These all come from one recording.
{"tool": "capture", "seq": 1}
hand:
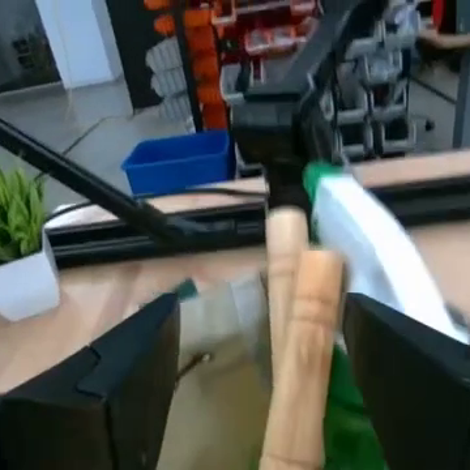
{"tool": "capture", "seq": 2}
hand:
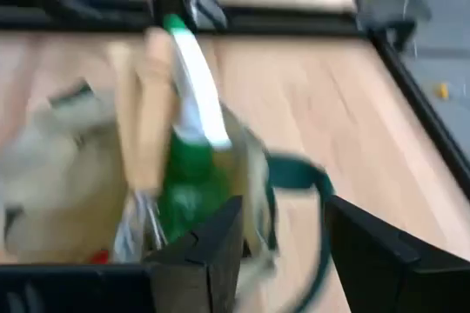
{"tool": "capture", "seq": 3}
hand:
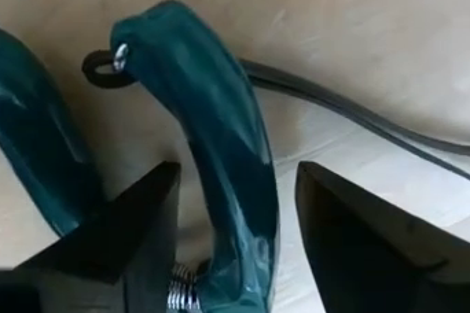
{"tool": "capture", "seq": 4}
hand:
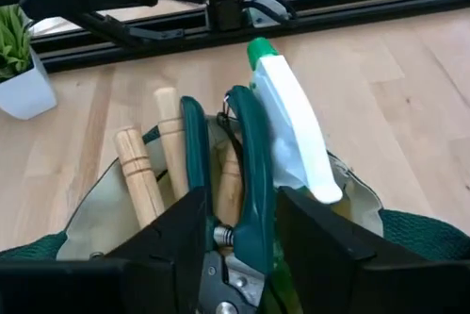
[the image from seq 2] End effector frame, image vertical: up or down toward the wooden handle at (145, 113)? up
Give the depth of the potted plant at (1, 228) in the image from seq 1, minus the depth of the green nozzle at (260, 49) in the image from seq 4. 20.6cm
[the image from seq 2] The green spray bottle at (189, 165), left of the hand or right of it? left
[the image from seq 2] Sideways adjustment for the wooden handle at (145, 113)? 7.8cm to the left
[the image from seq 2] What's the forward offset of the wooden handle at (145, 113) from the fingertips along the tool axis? 7.4cm
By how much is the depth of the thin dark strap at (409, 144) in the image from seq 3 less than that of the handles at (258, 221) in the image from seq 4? 4.4cm
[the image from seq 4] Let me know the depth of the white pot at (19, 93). 37.1cm
